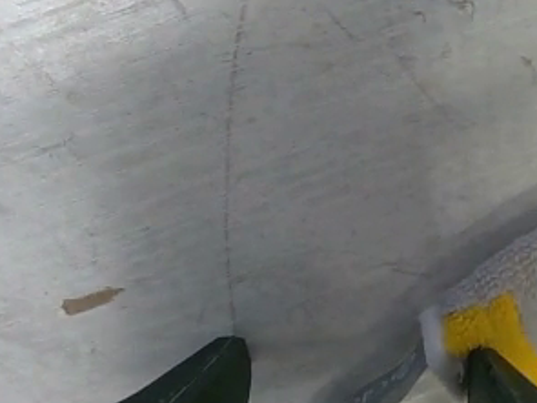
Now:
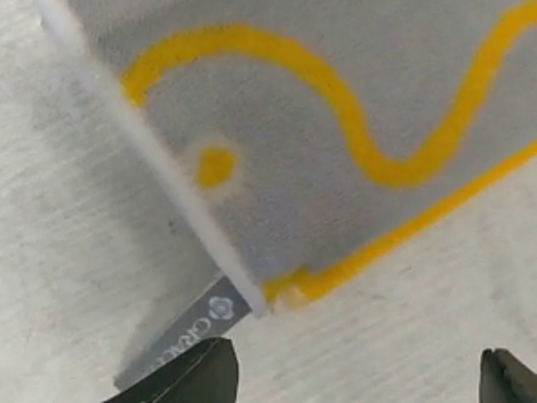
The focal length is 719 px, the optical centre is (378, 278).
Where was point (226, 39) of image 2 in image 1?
out of view
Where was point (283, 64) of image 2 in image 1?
out of view
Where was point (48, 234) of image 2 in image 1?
out of view
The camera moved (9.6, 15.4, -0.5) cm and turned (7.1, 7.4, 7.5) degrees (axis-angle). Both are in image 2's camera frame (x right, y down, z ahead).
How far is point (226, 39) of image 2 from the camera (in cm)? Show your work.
Match in image 1: out of view, so can't triangulate
Depth by eye: about 20.2 cm
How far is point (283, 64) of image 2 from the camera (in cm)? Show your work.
Match in image 1: out of view, so can't triangulate
Depth by eye: about 20.9 cm
